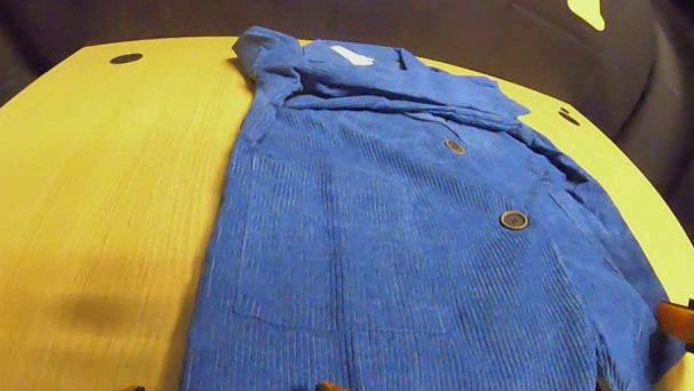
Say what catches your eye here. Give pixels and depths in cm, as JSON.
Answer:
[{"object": "wooden table", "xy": [36, 224], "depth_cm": 19.3}]

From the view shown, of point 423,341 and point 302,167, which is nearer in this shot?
point 423,341

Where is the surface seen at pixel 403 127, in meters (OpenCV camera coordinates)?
(0.063, -0.082, 0.385)

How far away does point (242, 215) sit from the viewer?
239mm

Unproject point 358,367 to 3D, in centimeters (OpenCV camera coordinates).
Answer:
(1.1, 9.7, 16.8)

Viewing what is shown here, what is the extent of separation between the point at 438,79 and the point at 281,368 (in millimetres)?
509

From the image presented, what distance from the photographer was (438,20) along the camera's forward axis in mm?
657

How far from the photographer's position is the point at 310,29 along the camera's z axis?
2.146 ft

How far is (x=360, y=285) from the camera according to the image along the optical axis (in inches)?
8.35

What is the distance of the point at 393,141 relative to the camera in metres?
0.356

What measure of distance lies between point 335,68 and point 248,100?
107mm

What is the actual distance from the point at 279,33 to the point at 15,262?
0.417m

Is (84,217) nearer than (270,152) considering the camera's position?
Yes

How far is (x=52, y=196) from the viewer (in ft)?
0.720

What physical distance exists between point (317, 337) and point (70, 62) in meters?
0.663

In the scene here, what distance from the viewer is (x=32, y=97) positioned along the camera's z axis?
14.09 inches

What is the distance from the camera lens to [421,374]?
17.0 centimetres
